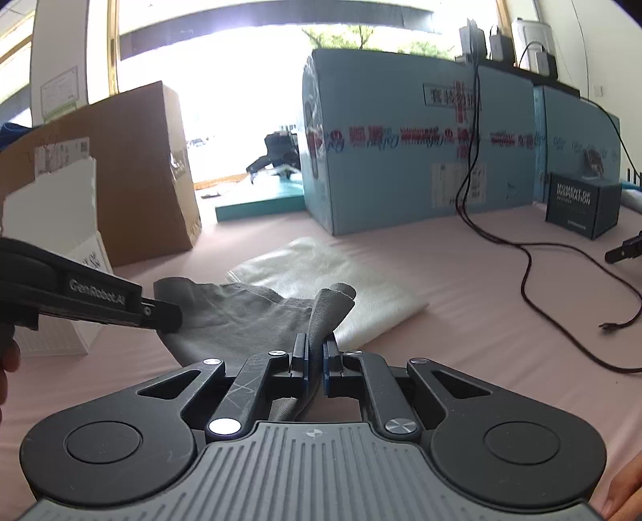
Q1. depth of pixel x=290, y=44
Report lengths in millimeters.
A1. 2791 millimeters

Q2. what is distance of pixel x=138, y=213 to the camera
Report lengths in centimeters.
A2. 40 centimeters

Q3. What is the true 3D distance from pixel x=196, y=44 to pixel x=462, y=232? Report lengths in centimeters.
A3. 368 centimeters

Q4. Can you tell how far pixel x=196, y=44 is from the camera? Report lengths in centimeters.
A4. 254 centimeters

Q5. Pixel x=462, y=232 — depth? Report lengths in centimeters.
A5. 41 centimeters

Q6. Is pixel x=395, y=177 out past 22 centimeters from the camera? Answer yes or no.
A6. Yes

